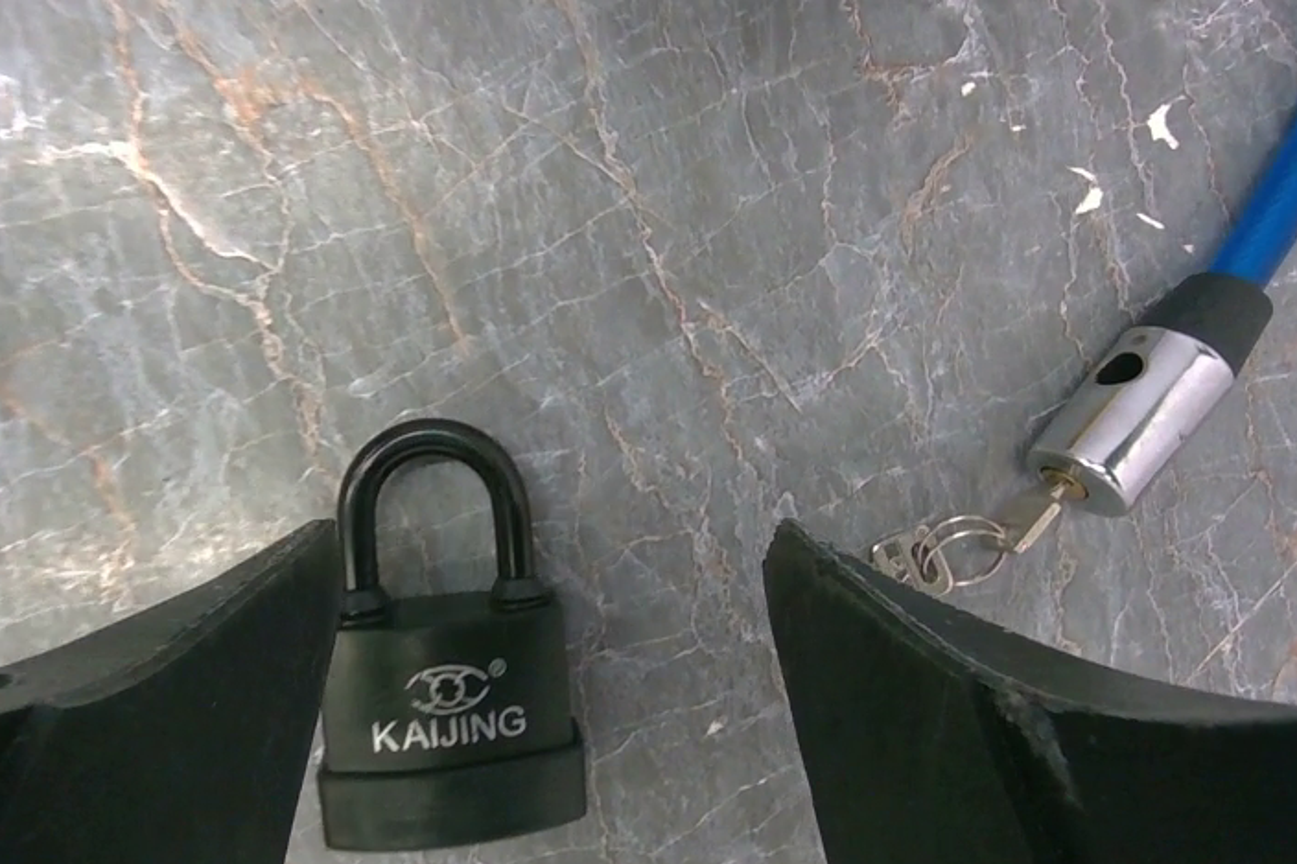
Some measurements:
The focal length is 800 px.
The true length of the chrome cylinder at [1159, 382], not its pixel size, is 4.2 centimetres.
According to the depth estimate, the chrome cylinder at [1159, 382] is 17.7 centimetres from the camera.
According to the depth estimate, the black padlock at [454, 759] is 16.4 centimetres from the camera.
